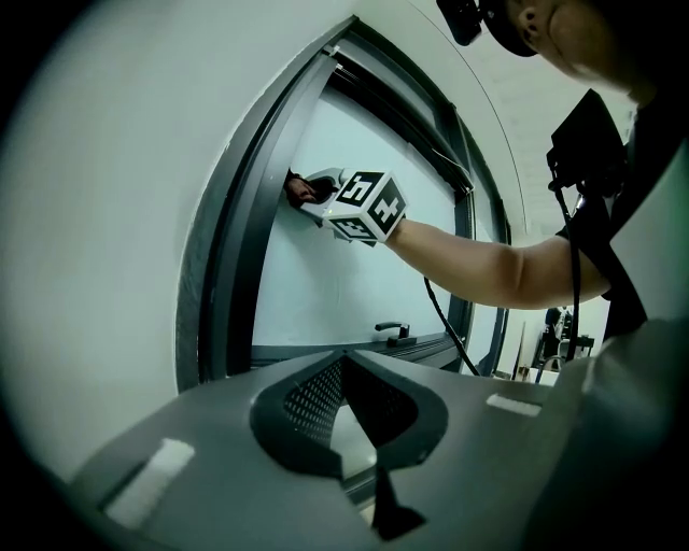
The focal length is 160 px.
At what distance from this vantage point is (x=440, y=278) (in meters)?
0.225

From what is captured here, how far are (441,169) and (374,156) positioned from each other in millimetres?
421

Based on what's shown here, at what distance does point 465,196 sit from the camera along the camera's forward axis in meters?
0.696

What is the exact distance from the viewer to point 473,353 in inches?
39.86

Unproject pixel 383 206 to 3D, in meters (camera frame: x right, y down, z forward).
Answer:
(0.044, -0.079, 0.178)

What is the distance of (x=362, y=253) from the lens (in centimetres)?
39.9

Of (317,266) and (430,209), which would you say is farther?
(430,209)

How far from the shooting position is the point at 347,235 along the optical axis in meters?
0.231

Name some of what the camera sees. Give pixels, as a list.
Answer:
- dark window handle [389, 325]

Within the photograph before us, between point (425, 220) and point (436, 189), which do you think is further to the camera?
point (436, 189)

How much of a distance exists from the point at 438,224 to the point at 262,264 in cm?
68.8

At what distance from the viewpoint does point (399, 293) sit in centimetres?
48.0

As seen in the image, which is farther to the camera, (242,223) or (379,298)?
(379,298)

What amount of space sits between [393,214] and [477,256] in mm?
135

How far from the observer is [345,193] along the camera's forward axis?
0.629 ft

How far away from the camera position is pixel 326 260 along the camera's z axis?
0.346 metres

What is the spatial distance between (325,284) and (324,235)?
10.7 cm

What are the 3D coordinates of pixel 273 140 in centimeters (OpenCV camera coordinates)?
(-11.1, -20.7, 19.8)
